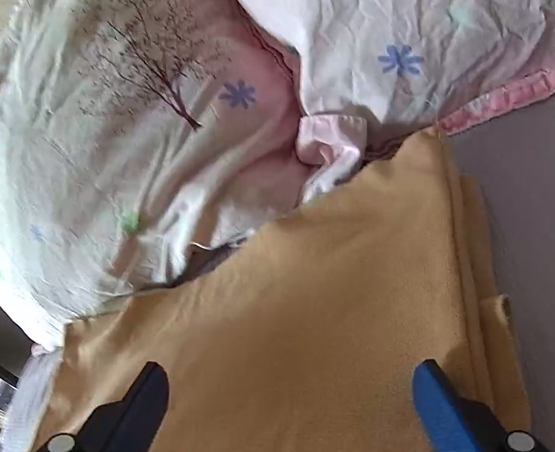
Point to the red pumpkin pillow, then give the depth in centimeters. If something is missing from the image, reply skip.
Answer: skip
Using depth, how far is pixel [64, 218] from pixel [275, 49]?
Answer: Somewhere around 23.3cm.
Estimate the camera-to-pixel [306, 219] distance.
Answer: The depth is 22.6cm.
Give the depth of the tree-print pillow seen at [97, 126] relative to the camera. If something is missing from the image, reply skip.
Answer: It's roughly 26.8cm from the lens.
